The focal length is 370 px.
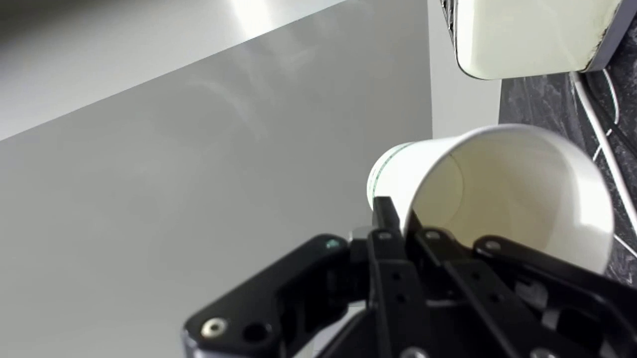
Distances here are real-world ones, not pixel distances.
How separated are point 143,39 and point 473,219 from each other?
2.358 feet

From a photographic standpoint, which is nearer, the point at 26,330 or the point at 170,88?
the point at 170,88

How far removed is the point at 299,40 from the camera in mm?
704

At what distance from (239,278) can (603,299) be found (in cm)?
92.7

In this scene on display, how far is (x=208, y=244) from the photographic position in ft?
2.800

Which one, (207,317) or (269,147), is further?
(269,147)

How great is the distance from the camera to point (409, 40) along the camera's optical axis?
0.805 metres

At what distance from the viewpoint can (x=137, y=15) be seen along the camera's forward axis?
2.453 feet

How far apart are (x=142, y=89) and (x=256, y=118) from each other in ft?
0.699

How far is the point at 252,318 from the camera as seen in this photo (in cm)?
8.8

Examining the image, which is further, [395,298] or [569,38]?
[569,38]

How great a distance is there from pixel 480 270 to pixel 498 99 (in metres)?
0.918

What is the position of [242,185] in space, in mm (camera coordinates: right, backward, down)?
(-178, -812, 11)

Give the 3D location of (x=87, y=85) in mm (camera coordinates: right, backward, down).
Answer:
(-418, -653, -169)

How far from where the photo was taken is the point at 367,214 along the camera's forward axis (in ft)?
3.376

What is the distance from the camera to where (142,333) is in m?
0.903

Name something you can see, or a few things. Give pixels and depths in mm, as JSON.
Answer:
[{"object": "cup", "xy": [503, 193], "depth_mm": 202}]

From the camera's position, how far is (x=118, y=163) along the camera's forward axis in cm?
68.0
